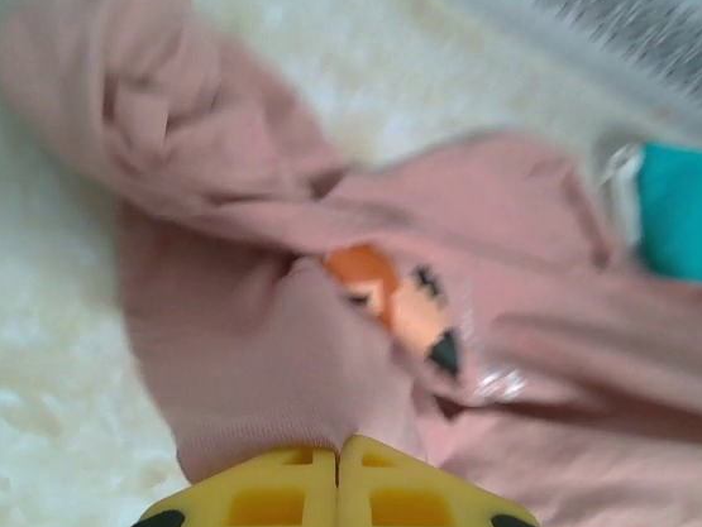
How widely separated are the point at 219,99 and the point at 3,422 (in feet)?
0.659

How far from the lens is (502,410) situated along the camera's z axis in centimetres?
33.5

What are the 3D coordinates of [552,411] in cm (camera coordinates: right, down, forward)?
(14.0, 10.4, 34.8)

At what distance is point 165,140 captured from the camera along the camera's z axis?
247 millimetres

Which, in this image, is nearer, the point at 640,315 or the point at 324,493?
the point at 324,493

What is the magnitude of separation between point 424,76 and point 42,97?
31.6 cm

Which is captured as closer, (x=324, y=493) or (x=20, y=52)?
(x=324, y=493)

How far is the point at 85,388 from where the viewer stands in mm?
242

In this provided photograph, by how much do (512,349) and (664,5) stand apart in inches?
16.80

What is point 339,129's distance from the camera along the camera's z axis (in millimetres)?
380

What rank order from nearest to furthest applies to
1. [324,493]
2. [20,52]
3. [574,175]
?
[324,493] → [20,52] → [574,175]

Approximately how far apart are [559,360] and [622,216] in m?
0.240

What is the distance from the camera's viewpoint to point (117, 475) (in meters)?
0.239

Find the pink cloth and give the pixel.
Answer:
[254,339]

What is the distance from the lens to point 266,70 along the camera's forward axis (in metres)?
0.330

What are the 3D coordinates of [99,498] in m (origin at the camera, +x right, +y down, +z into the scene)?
(-0.123, 0.115, 0.232)

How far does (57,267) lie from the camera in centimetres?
25.1

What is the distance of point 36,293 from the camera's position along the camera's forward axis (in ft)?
0.795
